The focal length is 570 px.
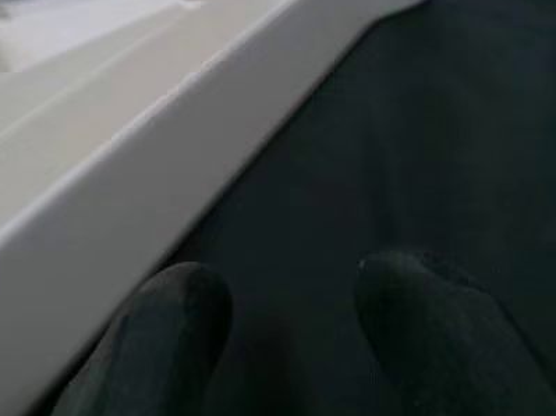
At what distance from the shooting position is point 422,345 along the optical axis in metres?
0.073

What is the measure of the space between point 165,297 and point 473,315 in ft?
0.137

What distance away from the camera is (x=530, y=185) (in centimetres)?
14.5

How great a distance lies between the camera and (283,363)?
0.105m

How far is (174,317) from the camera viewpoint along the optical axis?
0.074 m

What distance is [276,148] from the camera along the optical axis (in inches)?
7.57

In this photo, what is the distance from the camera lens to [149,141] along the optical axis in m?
0.137

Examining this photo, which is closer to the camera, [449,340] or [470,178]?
[449,340]

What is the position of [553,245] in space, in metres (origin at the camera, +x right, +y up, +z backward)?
(0.060, -0.008, -0.127)

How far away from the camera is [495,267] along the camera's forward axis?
4.90 inches

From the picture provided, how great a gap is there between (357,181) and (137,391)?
0.369 ft

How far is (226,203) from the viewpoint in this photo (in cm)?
16.9

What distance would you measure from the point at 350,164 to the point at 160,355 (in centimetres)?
11.4

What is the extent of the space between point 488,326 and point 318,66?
15.9cm

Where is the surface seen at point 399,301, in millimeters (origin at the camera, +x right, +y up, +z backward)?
(17, -14, -83)

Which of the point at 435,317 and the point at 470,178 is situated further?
the point at 470,178

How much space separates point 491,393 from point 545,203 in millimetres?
89

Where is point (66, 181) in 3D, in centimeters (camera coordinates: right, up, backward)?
(-4.4, 0.6, -11.5)

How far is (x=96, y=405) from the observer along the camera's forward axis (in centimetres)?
6.1

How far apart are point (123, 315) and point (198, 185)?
8.1 centimetres

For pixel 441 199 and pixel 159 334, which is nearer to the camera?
pixel 159 334
